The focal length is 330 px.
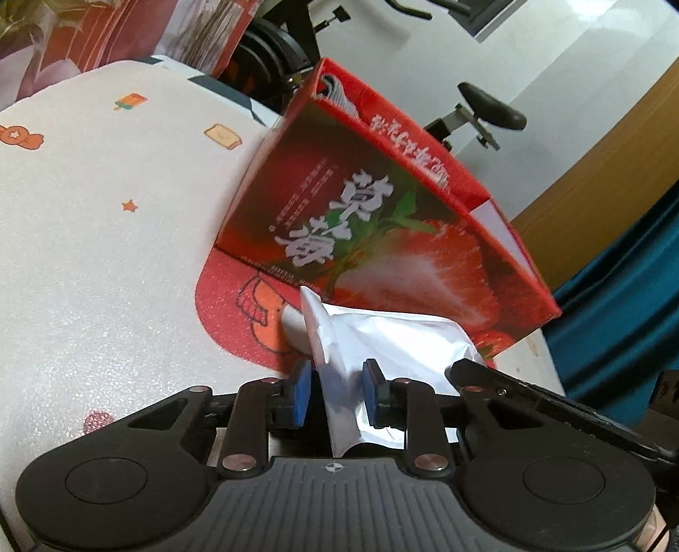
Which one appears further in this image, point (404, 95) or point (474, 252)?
point (404, 95)

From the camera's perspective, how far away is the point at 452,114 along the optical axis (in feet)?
2.911

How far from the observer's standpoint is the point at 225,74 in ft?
2.535

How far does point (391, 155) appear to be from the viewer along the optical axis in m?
0.176

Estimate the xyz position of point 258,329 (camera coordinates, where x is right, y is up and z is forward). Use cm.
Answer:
(-5.2, -3.4, 20.5)

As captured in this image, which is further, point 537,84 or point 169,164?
point 537,84

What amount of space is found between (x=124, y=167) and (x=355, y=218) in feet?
0.609

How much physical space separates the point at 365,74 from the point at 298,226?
1.093 meters

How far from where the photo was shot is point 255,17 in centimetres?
67.4

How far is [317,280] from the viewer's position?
244 millimetres

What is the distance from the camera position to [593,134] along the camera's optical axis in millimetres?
657

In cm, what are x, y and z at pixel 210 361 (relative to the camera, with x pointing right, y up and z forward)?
(-7.3, -4.8, 16.9)

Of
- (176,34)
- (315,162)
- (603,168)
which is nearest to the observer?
(315,162)

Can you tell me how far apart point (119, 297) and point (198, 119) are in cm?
25.2

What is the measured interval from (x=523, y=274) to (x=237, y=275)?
0.224m

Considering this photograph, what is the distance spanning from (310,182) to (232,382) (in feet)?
0.407

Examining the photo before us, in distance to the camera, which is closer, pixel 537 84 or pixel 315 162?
pixel 315 162

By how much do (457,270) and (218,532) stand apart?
230 mm

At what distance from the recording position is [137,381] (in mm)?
133

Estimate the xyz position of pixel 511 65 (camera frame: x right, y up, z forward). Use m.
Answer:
(0.676, 0.838, 0.957)

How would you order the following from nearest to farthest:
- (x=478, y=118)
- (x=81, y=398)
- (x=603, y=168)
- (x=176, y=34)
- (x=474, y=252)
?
(x=81, y=398) → (x=474, y=252) → (x=176, y=34) → (x=603, y=168) → (x=478, y=118)

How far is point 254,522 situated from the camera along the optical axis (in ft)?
0.136

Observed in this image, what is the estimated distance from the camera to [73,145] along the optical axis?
17.9 centimetres
